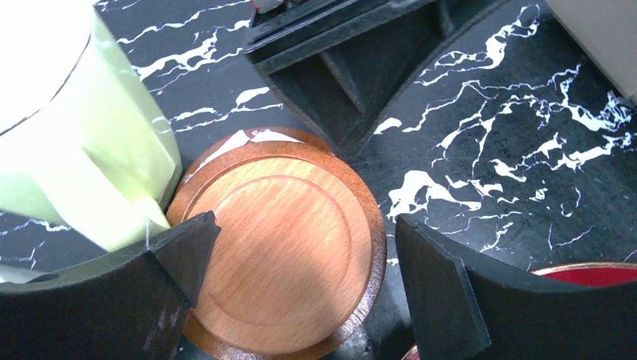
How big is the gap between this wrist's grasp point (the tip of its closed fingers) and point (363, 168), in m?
0.075

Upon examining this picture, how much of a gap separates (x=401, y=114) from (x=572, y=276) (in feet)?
0.440

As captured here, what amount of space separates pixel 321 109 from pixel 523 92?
17.7cm

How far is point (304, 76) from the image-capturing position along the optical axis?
0.128 m

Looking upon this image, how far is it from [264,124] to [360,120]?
0.304 feet

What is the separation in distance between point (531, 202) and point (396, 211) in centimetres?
8.6

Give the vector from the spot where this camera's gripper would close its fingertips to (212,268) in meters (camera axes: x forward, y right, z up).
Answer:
(0.002, -0.042, -0.022)

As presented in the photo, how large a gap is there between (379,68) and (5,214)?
232mm

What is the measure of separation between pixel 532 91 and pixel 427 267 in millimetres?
198

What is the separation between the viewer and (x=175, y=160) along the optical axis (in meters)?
0.189

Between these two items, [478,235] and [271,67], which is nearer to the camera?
[271,67]

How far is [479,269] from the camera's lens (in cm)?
8.1

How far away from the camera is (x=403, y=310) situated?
17.7 centimetres

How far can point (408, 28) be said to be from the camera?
113 mm

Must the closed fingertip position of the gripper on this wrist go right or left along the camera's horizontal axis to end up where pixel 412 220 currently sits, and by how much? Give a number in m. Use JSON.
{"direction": "right", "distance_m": 0.046}

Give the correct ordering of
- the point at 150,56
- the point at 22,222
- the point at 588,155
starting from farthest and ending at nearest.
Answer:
the point at 150,56, the point at 588,155, the point at 22,222

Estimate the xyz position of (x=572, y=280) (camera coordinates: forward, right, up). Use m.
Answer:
(0.163, 0.128, -0.049)

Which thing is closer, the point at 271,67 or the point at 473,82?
the point at 271,67

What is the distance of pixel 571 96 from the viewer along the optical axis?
9.16 inches

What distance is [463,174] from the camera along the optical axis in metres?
0.208

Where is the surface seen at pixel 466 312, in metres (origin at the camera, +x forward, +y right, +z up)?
(0.080, 0.037, -0.032)

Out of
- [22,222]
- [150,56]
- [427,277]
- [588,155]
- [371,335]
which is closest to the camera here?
[427,277]

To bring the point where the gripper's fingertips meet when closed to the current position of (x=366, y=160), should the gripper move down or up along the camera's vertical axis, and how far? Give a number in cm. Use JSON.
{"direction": "up", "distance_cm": 3.2}

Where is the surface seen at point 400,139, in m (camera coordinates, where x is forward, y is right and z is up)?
(0.218, 0.055, 0.030)

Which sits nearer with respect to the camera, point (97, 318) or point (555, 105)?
point (97, 318)

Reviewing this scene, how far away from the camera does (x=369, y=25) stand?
0.321 feet

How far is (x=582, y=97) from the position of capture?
0.232 meters
